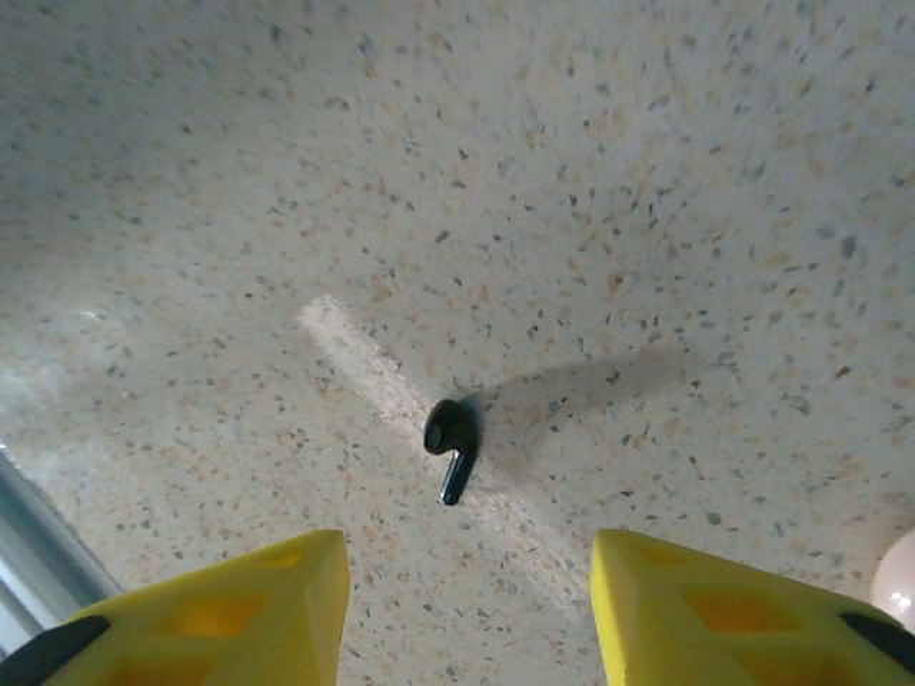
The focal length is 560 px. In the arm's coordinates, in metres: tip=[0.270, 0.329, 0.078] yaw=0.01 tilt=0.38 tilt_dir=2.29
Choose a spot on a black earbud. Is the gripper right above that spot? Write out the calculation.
Black earbud: at (452, 428)
Where the gripper would land: (527, 432)
Error right in the image ~ -0.020 m
Error up in the image ~ 0.002 m
Image right, in the arm's axes = (cos(yaw), sin(yaw)) = (cos(0.01), sin(0.01)) = (1.000, 0.010)
Image up, in the arm's axes = (-sin(yaw), cos(yaw)) = (-0.010, 1.000)
Move = error right * image right + error up * image up = -0.020 * (1.000, 0.010) + 0.002 * (-0.010, 1.000) = (-0.020, 0.002) m
Target = tip + move = (0.270, 0.329) + (-0.020, 0.002) = (0.250, 0.331) m
Length of the move = sqrt((-0.020)**2 + 0.002**2) = 0.02010 m
Lined up (within 0.02 m)? 0.02010 >= 0.02, so no
